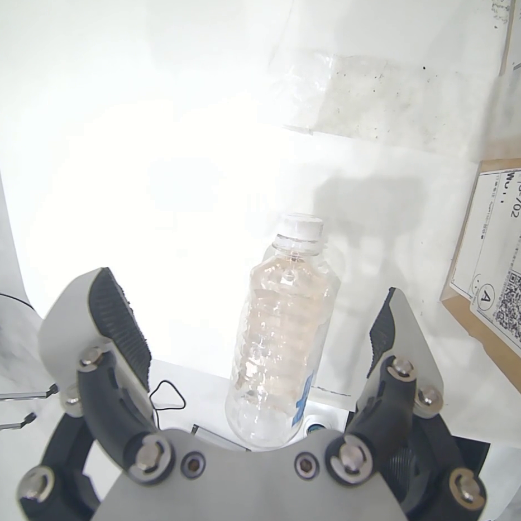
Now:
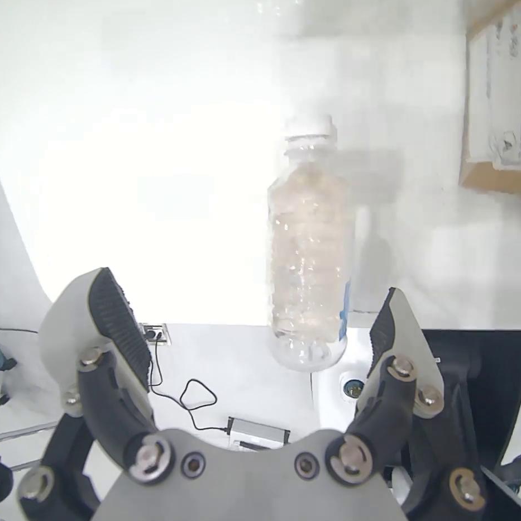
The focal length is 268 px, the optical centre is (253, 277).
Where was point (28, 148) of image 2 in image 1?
[35, 165]
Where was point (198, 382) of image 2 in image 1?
[170, 385]
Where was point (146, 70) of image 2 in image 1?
[159, 124]
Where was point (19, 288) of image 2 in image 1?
[14, 256]
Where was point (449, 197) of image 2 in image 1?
[427, 309]
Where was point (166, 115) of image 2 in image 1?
[171, 170]
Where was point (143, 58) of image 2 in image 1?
[159, 112]
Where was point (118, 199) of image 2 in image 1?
[113, 232]
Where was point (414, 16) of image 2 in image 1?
[430, 134]
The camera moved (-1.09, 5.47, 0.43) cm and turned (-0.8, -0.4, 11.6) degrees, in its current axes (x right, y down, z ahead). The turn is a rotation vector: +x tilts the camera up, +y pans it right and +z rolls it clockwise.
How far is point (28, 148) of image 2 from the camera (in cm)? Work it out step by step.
Match in image 1: (35, 165)
Lens distortion: too large to triangulate
Estimated depth ≈ 23.7 cm
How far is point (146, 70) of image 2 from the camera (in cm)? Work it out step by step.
Match in image 1: (159, 124)
Lens distortion: too large to triangulate
Estimated depth ≈ 19.7 cm
